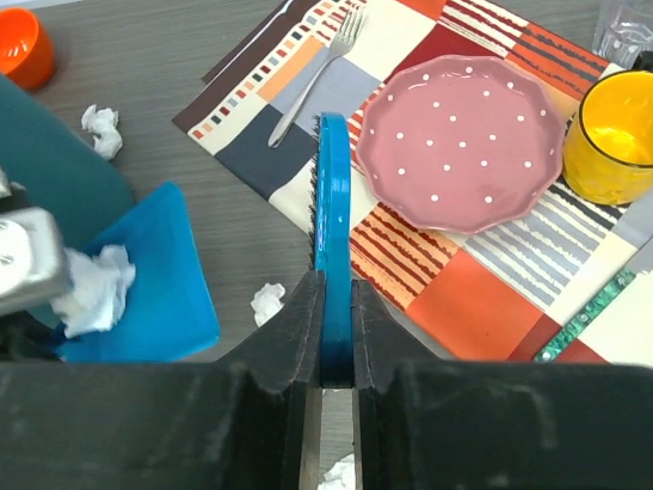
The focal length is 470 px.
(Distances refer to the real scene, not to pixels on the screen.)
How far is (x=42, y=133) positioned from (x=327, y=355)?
0.351 meters

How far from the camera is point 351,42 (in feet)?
1.750

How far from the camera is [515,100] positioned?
0.455m

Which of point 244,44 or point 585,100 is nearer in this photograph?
point 585,100

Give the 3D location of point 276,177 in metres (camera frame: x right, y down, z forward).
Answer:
(-0.053, -0.072, 0.502)

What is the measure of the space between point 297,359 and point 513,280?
0.370 m

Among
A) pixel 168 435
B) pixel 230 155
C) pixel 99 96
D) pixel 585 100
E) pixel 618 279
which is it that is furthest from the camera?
pixel 99 96

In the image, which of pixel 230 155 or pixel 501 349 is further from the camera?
pixel 230 155

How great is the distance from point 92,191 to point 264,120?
19.9cm

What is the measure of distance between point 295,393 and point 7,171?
0.338m

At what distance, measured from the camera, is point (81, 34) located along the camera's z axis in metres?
0.650

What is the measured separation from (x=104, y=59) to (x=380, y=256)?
0.469 meters

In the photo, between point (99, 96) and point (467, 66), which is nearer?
point (467, 66)

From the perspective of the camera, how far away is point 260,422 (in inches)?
1.90

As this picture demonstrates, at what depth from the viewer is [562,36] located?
0.474 meters

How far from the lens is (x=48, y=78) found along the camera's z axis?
635 millimetres

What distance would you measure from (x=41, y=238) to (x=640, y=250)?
17.35 inches

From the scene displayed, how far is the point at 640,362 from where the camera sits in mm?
366

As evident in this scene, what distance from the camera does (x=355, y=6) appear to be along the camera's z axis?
549 mm

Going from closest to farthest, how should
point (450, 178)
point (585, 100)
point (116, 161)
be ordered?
1. point (585, 100)
2. point (450, 178)
3. point (116, 161)

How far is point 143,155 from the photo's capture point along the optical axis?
556 millimetres

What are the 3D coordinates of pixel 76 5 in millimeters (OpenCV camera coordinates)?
(-359, -345, 673)

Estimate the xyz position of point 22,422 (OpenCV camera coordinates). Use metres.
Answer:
(-0.021, 0.012, 0.033)
